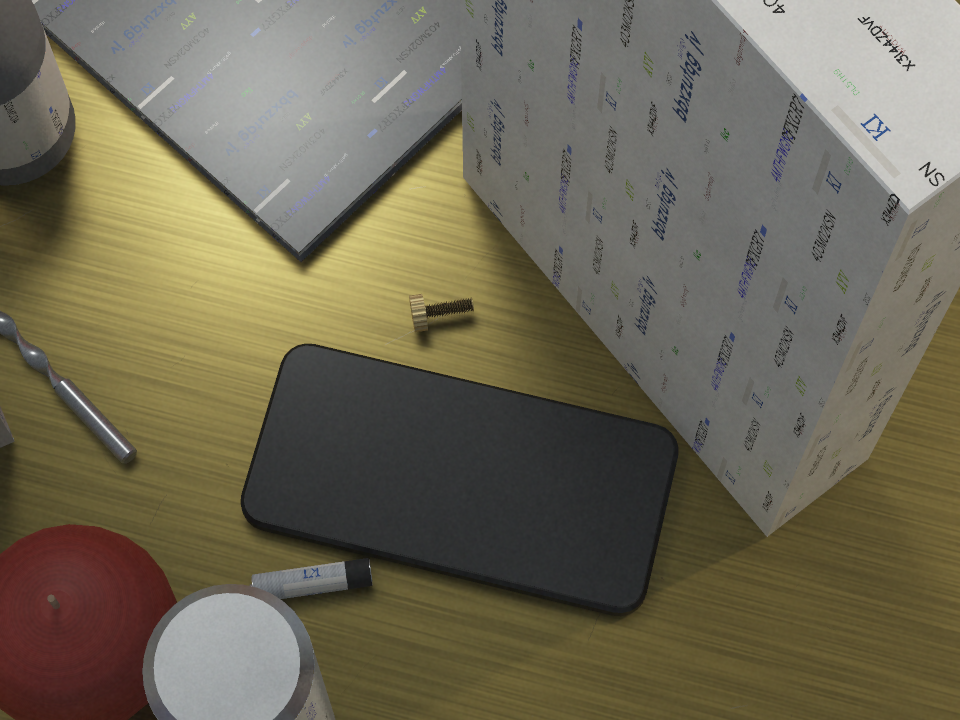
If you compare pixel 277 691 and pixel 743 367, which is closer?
pixel 277 691

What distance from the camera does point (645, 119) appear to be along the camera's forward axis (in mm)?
668

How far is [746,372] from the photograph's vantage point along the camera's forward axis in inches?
28.85

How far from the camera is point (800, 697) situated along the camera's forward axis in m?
0.81

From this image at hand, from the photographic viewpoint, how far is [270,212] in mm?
865

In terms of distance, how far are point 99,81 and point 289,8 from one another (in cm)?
8.3

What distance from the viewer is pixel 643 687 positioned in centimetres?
80.9

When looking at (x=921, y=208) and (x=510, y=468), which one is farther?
(x=510, y=468)

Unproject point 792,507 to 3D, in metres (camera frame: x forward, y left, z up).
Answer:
(0.812, -0.115, -0.054)

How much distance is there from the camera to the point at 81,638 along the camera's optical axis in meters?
0.75

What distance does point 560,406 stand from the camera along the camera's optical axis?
0.84 metres

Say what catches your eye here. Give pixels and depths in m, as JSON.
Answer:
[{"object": "bolt", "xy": [433, 310], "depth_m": 0.851}]

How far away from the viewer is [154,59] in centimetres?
88.9

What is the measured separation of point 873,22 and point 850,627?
311 mm

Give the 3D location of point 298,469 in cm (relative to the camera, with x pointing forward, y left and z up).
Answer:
(83.0, 6.8, -4.1)

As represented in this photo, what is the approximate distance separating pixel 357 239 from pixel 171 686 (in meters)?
0.25

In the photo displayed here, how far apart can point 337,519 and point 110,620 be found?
106 mm

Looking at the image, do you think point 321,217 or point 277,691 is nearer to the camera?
point 277,691
